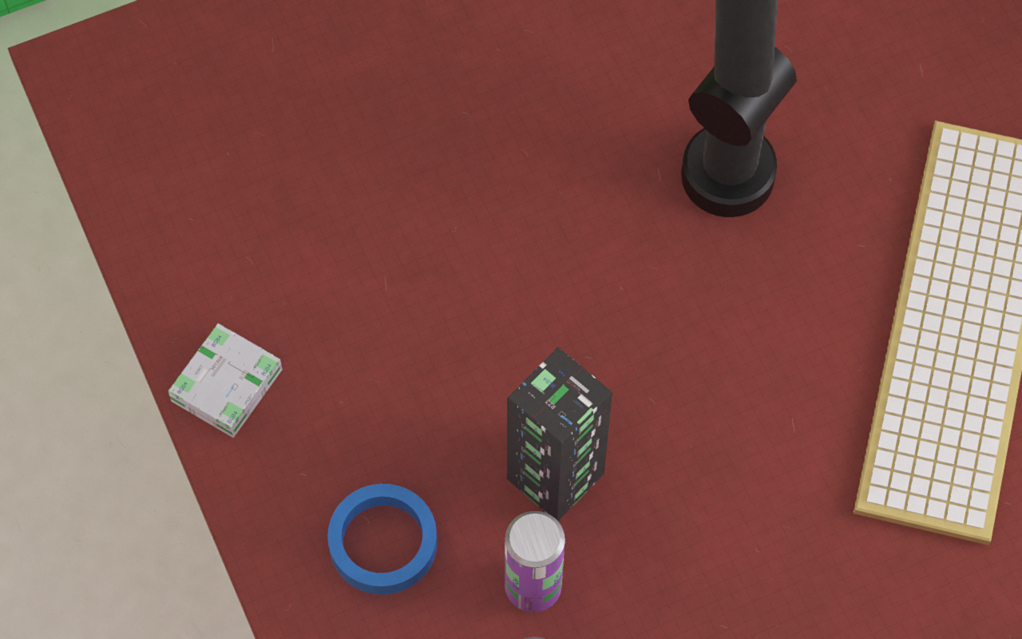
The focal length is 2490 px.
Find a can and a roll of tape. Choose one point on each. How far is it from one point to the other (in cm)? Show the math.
Can: pixel (533, 561), depth ≈ 220.1 cm
Roll of tape: pixel (377, 499), depth ≈ 235.0 cm
Gap in the image plane ≈ 15.2 cm
Depth gap = 235.0 - 220.1 = 14.9 cm
Straight-line distance = √(gap in the image plane² + depth gap²) = √(15.2² + 14.9²) = 21.3 cm
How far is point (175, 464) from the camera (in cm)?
322.3
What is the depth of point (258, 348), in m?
2.404
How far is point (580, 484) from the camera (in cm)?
233.0
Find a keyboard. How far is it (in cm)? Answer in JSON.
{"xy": [952, 344], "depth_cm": 242.0}
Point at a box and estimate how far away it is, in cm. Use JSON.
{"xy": [557, 434], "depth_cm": 218.2}
